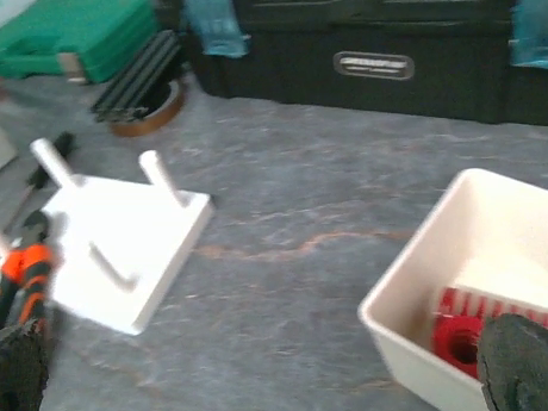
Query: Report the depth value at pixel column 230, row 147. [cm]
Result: 42.8 cm
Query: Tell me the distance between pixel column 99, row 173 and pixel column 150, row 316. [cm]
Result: 19.0 cm
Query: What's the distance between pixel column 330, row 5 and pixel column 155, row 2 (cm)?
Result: 17.0 cm
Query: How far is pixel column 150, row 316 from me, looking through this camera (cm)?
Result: 32.0 cm
